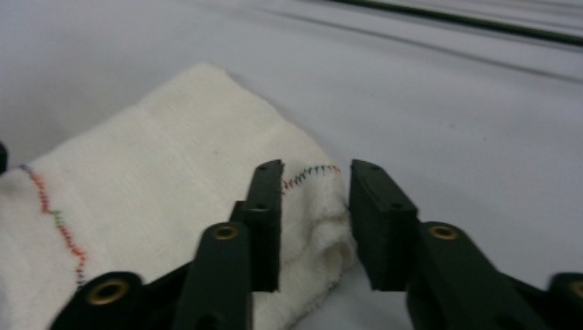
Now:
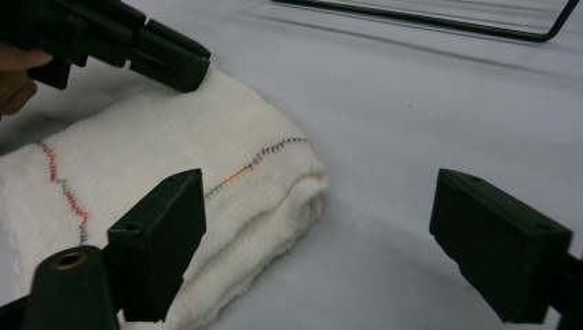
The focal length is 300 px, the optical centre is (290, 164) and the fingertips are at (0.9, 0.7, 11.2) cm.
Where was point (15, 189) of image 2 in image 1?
[3, 222]
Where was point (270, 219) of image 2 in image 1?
[295, 270]
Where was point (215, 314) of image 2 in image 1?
out of view
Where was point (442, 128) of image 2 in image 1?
[489, 155]
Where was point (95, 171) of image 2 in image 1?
[92, 202]
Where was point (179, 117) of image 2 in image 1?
[185, 138]
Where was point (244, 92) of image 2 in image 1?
[261, 109]
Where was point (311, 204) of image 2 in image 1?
[342, 252]
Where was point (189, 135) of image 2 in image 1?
[198, 161]
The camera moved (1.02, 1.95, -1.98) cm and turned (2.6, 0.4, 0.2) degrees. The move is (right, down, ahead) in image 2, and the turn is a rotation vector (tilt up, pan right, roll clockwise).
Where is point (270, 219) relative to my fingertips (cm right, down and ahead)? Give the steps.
Match in image 1: (295, 270)
Lens distortion: small
Without the rotation = (295, 270) rotated by (-2.6, -0.4, -0.2) degrees = (293, 286)
Disparity in y = 286 - 219 = 67 px
Pixels from centre = 286 - 164 = 122 px
Depth = (focal length * move down - pixels from centre * move ahead) / disparity = (300 * 1.95 - 122 * (-1.98)) / 67 = (585 - (-241.56)) / 67 = 826.56 / 67 = 12.3 cm
Right of the camera = (x - centre x) * depth / focal length = (270 - 290) * 12.3 / 300 = -0.8 cm
Down from the camera = (y - centre y) * depth / focal length = (219 - 164) * 12.3 / 300 = 2.3 cm
Offset = (right, down, depth) - fingertips = (-0.8, 2.3, 12.3) - (0.9, 0.7, 11.2) = (-1.7, 1.6, 1.1) cm
Would the fingertips close on that exact spot? no
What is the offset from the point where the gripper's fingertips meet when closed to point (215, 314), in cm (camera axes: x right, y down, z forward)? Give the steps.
Match in image 1: out of view, so can't triangulate
Depth ~ 11.8 cm
Right of the camera = (x - centre x) * depth / focal length = (215 - 290) * 11.8 / 300 = -3.0 cm
Down from the camera = (y - centre y) * depth / focal length = (314 - 164) * 11.8 / 300 = 5.9 cm
Offset = (right, down, depth) - fingertips = (-3.0, 5.9, 11.8) - (0.9, 0.7, 11.2) = (-3.9, 5.2, 0.6) cm
Would the fingertips close on that exact spot? no
